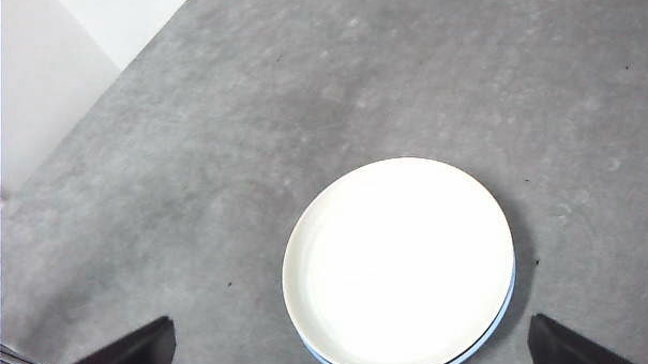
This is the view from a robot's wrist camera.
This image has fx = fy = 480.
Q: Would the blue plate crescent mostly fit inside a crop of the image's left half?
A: No
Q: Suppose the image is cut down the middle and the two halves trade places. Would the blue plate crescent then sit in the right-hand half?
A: No
